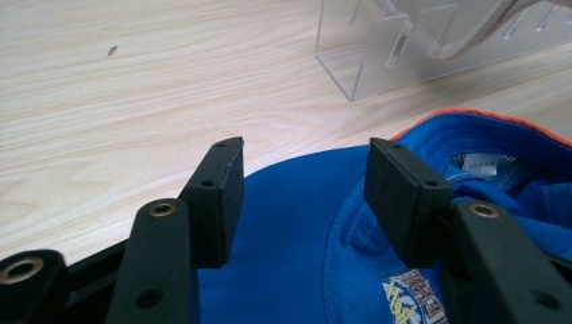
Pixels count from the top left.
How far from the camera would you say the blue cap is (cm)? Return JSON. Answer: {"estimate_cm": 14.7}
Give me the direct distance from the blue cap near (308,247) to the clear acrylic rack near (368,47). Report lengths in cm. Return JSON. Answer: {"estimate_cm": 13.5}
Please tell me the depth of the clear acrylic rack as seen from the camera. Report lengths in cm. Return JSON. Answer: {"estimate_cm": 19.4}
